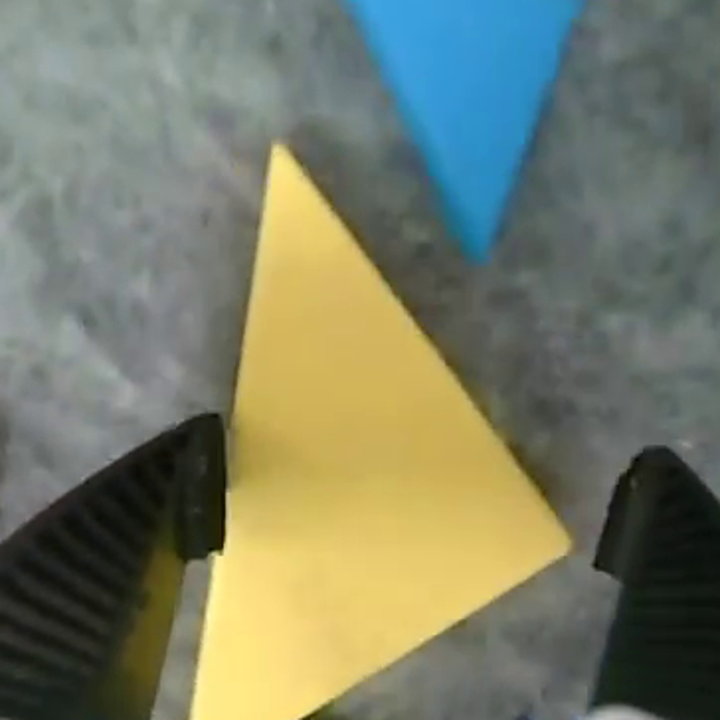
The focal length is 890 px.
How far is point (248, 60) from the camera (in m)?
0.12
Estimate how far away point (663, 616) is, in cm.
9.0
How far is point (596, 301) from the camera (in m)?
0.12
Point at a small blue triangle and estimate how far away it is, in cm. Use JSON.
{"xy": [465, 30], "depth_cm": 11.1}
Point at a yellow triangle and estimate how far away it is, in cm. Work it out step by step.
Position in the image: (382, 515)
Opposite edges: (232, 460), (545, 504)
Span in the image = sqrt((545 - 232)**2 + (504 - 460)**2) = 316 px
Actual span ~ 4.4 cm
Depth = focal length * actual span / span in the image = 890 * 4.4 / 316 = 12.4 cm
